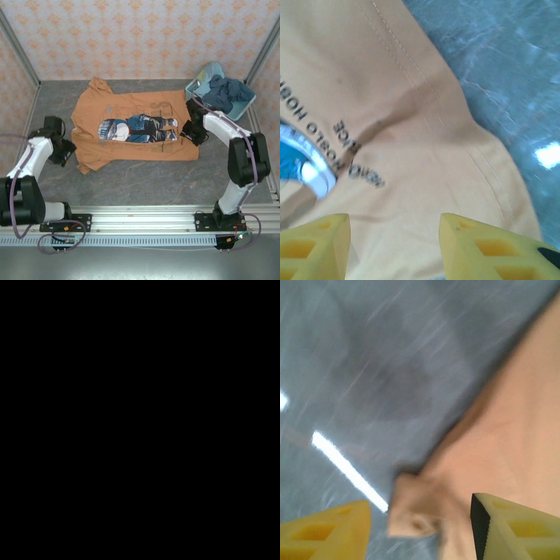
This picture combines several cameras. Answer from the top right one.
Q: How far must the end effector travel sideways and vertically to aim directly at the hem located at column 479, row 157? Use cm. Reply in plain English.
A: Aligning the claw with the hem located at column 479, row 157 in the tool frame takes 4.8 centimetres right and 0.7 centimetres up.
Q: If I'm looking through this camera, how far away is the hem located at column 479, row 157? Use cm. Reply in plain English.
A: The hem located at column 479, row 157 has a depth from the camera of 12.8 centimetres.
